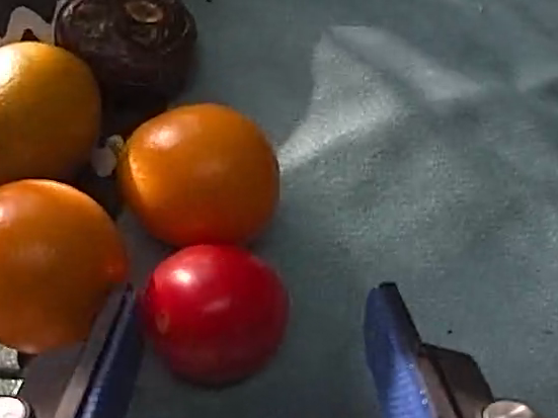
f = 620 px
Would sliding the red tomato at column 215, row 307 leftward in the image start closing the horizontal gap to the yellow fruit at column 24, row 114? yes
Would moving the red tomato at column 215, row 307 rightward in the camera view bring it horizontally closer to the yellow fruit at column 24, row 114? no
